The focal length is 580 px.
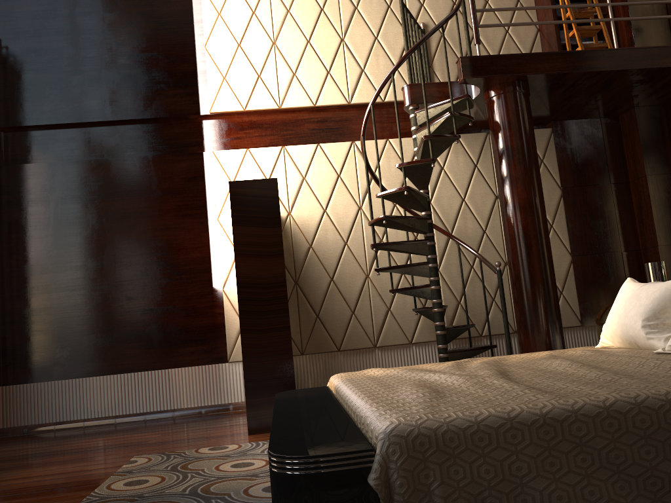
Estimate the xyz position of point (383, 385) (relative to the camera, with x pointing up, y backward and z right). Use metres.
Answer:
(-0.46, -2.00, 0.17)

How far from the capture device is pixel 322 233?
4.88 metres

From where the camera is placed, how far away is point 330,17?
5.14 m

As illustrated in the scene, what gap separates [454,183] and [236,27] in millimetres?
2326

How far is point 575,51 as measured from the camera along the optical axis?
163 inches

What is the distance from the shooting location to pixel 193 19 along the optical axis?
5.06 m

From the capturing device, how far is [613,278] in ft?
16.6

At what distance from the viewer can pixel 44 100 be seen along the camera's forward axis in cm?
485

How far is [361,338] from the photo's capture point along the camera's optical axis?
4.79m

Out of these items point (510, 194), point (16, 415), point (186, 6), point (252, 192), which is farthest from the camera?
point (186, 6)

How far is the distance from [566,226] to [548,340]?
59.1 inches

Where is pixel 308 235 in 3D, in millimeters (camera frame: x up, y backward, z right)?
(134, -4868, -228)

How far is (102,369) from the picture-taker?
4615 mm

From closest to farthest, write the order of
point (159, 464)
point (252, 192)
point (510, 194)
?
point (159, 464), point (252, 192), point (510, 194)

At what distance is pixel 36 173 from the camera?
4769 millimetres

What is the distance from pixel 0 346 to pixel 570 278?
472cm

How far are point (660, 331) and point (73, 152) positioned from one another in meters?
4.52

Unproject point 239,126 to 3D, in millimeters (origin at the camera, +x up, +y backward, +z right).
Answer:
(1088, -5040, -833)

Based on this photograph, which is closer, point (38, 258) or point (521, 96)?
point (521, 96)

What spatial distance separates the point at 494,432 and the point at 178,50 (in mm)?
4638

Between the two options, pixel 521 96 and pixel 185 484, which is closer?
pixel 185 484

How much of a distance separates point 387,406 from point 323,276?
3.34m

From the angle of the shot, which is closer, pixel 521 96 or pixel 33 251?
pixel 521 96
